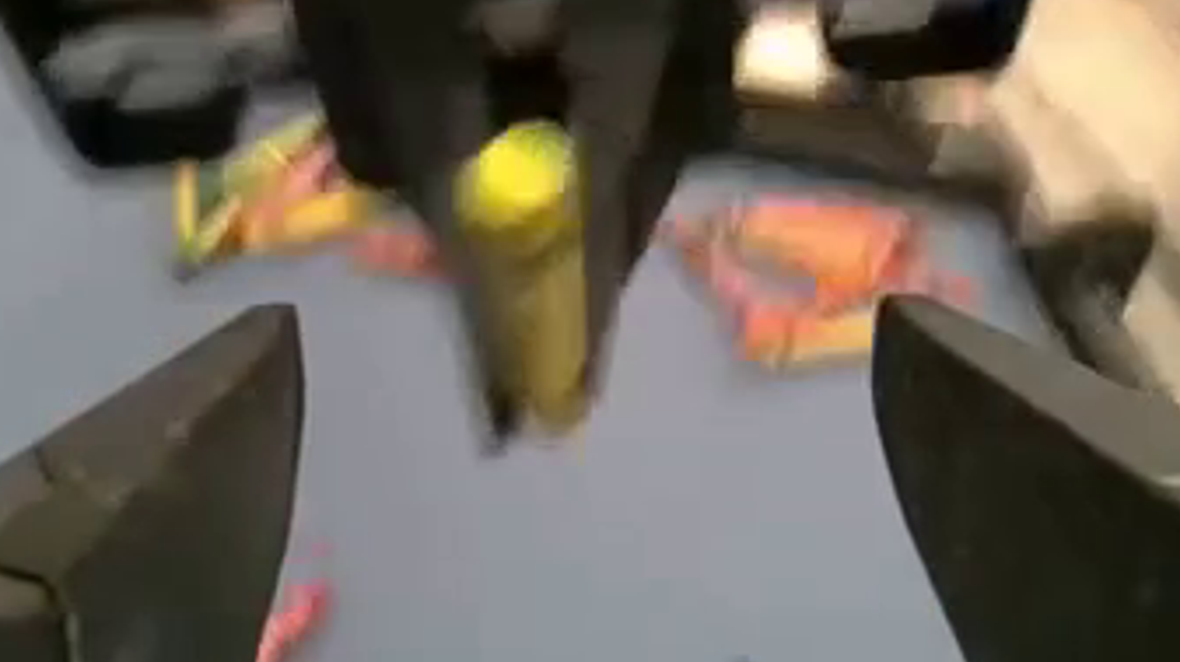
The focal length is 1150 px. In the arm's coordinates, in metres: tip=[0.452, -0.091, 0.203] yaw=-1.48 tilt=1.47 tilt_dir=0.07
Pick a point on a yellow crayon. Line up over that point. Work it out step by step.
Yellow crayon: pixel (523, 264)
Where the gripper would land: below the picture
Error right in the picture: about -0.004 m
Error up in the picture: about 0.035 m
Picture right, in the arm's axes = (cos(yaw), sin(yaw)) = (cos(-1.48), sin(-1.48)) = (0.091, -0.996)
Picture up, in the arm's axes = (-sin(yaw), cos(yaw)) = (0.996, 0.091)
Move = error right * picture right + error up * picture up = -0.004 * (0.091, -0.996) + 0.035 * (0.996, 0.091) = (0.034, 0.007) m
Goal = tip + move = (0.452, -0.091) + (0.034, 0.007) = (0.486, -0.084) m
Distance to move = sqrt(0.034^2 + 0.007^2) = 0.035 m
Lined up already (within 0.02 m)? 0.035 >= 0.02, so no
